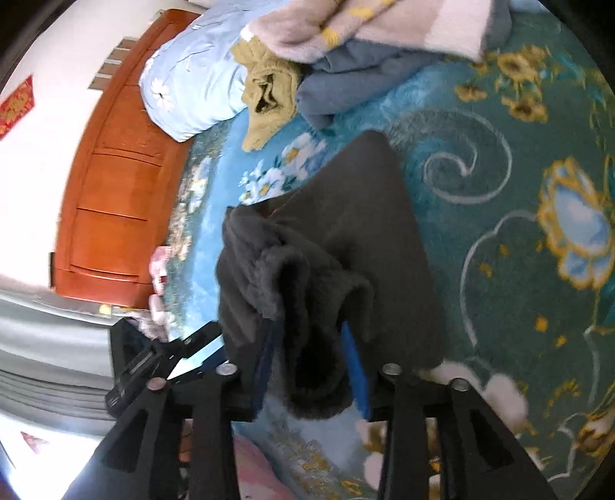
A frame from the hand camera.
Query: which of the spot at (409,165) and the spot at (370,104) does the camera see from farther away
Result: spot at (370,104)
Query: Of the spot at (132,129) and the spot at (249,370), is the latter farther from the camera? (yes/no)
Result: no
Query: Tell me the distance from the camera to the spot at (285,185). Report lengths in metres.
Result: 0.312
Query: Determine the distance from the spot at (132,129) to the spot at (193,285). Report lengths in metres.
Result: 0.821
Query: At what distance from the camera does the spot at (476,191) appear? Report lengths in metres.
Result: 0.131
